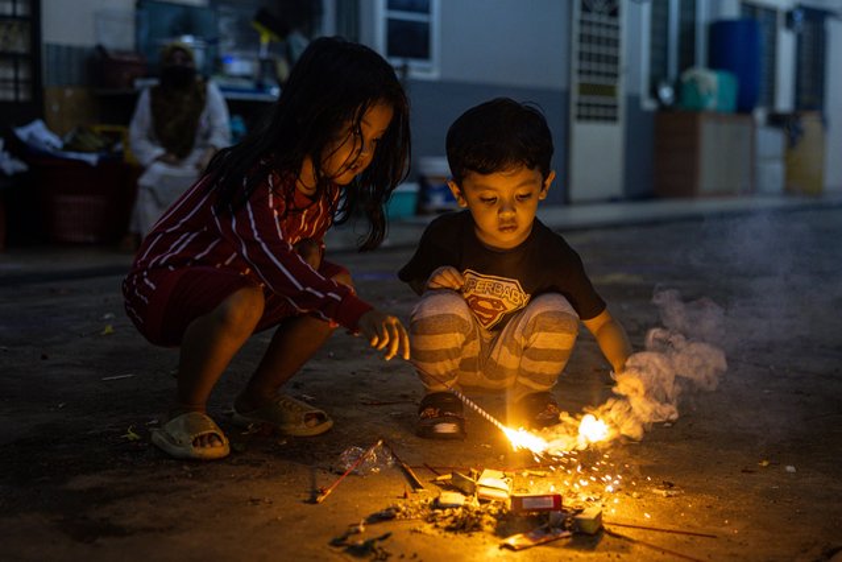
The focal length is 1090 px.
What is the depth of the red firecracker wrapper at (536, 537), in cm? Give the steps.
Endpoints: (500, 547), (568, 529)
True size ≈ 14.3 cm
Size in the image = √((568 − 500)² + (547 − 529)²) = 70 px
Distance = focal length × true size ÷ size in the image = 1090 × 14.3 ÷ 70 = 222.7 cm
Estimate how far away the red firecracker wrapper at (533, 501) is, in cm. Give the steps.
Endpoints: (510, 504), (562, 502)
True size ≈ 11.2 cm
Size in the image = √((562 − 510)² + (504 − 502)²) = 52 px
Distance = focal length × true size ÷ size in the image = 1090 × 11.2 ÷ 52 = 234.8 cm
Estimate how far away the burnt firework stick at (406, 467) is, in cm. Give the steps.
Endpoints: (386, 442), (420, 491)
True size ≈ 14.6 cm
Size in the image = √((420 − 386)² + (491 − 442)²) = 60 px
Distance = focal length × true size ÷ size in the image = 1090 × 14.6 ÷ 60 = 265.2 cm
